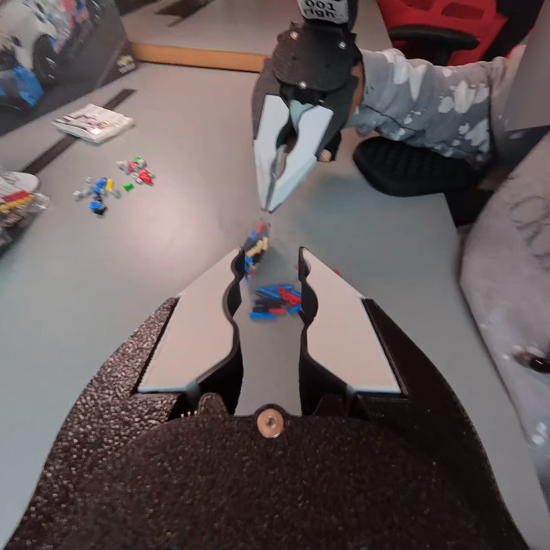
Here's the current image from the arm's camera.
Operator: Work out how far the spot at (x=161, y=379) is from the camera's viewpoint.
Robot: Its depth is about 0.064 m.
Operator: Which of these two is further from the camera: the spot at (x=14, y=7), the spot at (x=271, y=28)?
Robot: The spot at (x=271, y=28) is further away.
Operator: Depth-wise, the spot at (x=420, y=169) or the spot at (x=401, y=398): which comes first?
Robot: Should be the spot at (x=401, y=398).
Operator: Could you check if the spot at (x=548, y=213) is closer to the camera than 0.17 m?
Robot: No.
Operator: Looking at this photo, what's the depth of the spot at (x=100, y=448)?
Robot: Depth: 0.051 m.
Operator: How far is the spot at (x=100, y=448) to the spot at (x=14, y=7)?
Robot: Roughly 0.635 m.
